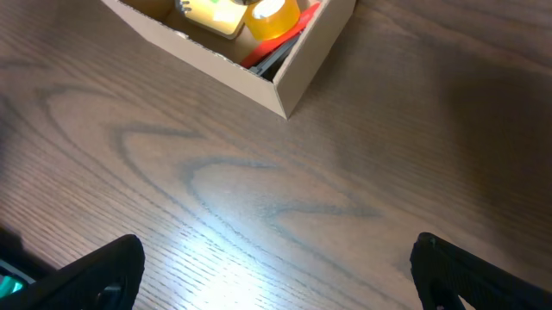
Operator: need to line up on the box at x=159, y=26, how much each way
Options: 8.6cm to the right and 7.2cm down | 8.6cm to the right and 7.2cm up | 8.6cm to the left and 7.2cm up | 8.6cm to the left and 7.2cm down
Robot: 8.6cm to the left and 7.2cm up
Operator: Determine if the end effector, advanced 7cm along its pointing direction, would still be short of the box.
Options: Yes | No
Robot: Yes
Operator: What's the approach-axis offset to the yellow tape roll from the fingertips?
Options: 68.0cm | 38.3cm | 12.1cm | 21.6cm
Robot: 21.6cm
